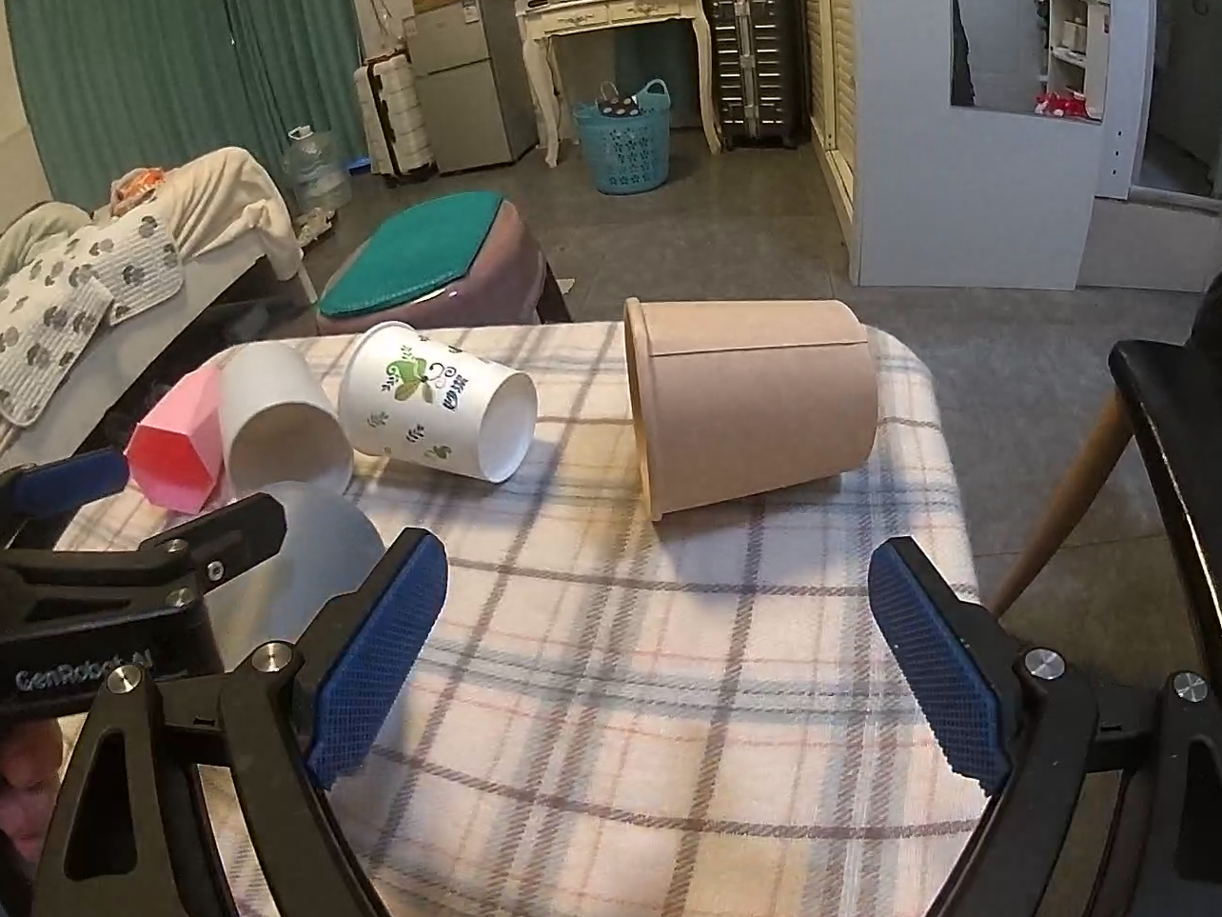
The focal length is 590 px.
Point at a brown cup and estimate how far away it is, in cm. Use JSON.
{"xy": [756, 403], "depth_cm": 20.3}
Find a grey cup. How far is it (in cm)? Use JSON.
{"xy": [317, 557], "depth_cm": 18.0}
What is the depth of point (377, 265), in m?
0.639
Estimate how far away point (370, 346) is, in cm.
26.2
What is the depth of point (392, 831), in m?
0.142
